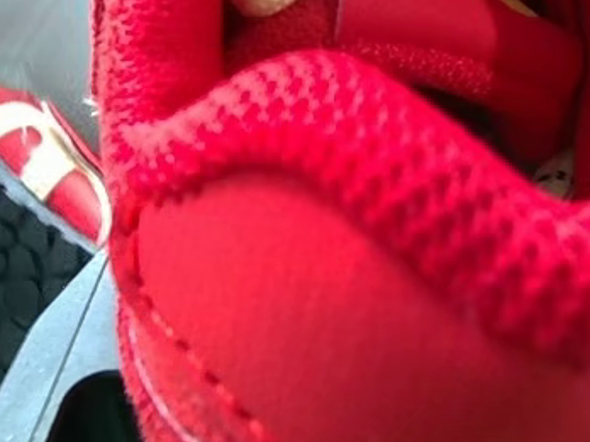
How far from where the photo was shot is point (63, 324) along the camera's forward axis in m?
0.075

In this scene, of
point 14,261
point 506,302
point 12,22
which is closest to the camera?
point 506,302

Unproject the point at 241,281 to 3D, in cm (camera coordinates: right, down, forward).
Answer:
(-0.4, 0.5, 5.6)

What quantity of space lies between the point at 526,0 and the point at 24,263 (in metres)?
0.175

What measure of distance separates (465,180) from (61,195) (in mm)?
189

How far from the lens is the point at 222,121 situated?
0.053m

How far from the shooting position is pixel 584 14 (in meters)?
0.061

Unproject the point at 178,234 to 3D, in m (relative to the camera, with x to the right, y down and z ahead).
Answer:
(-0.010, 0.001, 0.058)

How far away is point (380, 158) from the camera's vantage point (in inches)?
1.94

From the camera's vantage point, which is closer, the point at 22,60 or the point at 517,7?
the point at 517,7

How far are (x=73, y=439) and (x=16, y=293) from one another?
0.149 m

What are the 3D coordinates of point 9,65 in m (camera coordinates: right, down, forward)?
(-0.133, -0.073, 0.313)

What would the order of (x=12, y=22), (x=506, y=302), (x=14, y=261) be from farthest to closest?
(x=12, y=22)
(x=14, y=261)
(x=506, y=302)

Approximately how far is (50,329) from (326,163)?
1.62 inches

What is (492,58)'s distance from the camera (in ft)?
0.199

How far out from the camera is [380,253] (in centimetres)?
5.0

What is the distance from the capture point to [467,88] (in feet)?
0.201

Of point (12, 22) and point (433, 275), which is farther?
point (12, 22)

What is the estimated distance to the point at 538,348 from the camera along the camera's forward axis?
0.157 feet

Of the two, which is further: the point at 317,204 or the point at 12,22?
the point at 12,22

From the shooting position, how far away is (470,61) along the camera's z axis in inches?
2.38
